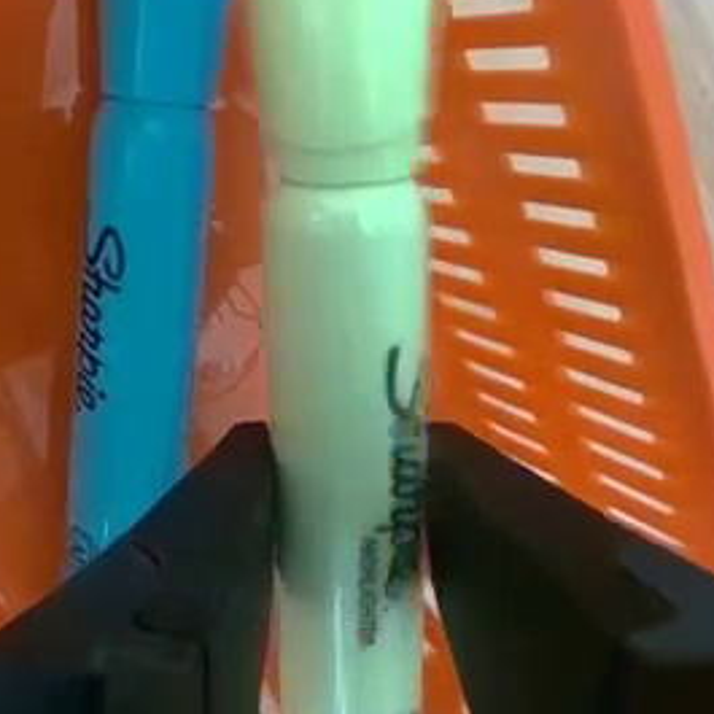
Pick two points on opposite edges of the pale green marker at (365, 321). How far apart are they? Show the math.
True size ≈ 1.7 cm
Opposite edges: (265, 321), (427, 321)
Size in the image = 427 - 265 = 162 px
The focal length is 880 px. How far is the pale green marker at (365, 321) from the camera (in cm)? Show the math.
Depth = focal length * true size / size in the image = 880 * 1.7 / 162 = 9.2 cm
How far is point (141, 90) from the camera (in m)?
0.112
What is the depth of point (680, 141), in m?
0.096
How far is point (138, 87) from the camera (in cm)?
11.2
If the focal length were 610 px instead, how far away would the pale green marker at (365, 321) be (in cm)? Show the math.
Depth = focal length * true size / size in the image = 610 * 1.7 / 162 = 6.4 cm
